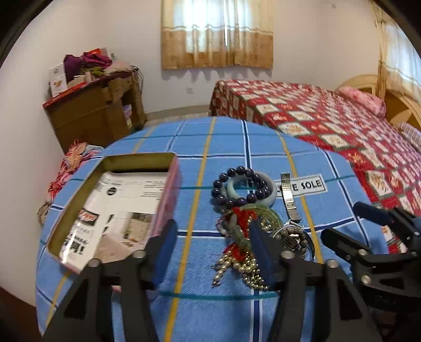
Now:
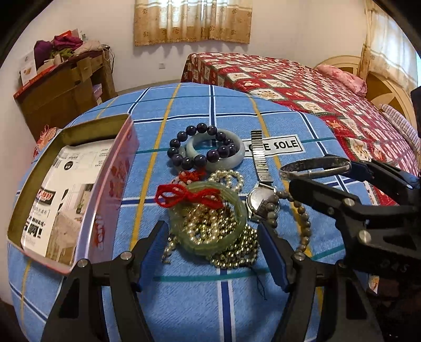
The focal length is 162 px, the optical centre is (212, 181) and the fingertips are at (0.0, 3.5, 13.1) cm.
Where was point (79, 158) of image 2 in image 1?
[122, 185]
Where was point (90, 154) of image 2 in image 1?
[135, 183]
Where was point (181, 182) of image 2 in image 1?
[225, 220]
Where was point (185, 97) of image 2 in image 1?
[221, 134]
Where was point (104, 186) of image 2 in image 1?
[161, 221]
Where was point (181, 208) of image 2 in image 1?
[226, 242]
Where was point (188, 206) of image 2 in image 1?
[231, 240]
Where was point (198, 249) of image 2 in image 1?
[238, 274]
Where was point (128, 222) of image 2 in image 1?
[176, 250]
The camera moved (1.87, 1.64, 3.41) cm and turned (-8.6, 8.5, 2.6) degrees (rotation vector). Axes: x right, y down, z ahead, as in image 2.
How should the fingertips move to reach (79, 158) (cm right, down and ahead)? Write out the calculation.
In image 1: (122, 185)
Lens distortion: too large to triangulate
Estimated depth ≈ 18.6 cm
Right of the camera ≈ -20.7 cm
Down from the camera ≈ -3.6 cm
Offset = (right, down, depth) - fingertips = (-20.7, -3.6, 18.6) - (0.0, 3.5, 13.1) = (-20.7, -7.1, 5.5) cm
Is that point where the fingertips would close? no
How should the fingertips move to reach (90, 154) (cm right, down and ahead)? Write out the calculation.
In image 1: (135, 183)
Lens distortion: too large to triangulate
Estimated depth ≈ 19.2 cm
Right of the camera ≈ -18.4 cm
Down from the camera ≈ -4.1 cm
Offset = (right, down, depth) - fingertips = (-18.4, -4.1, 19.2) - (0.0, 3.5, 13.1) = (-18.4, -7.6, 6.1) cm
Is that point where the fingertips would close? no
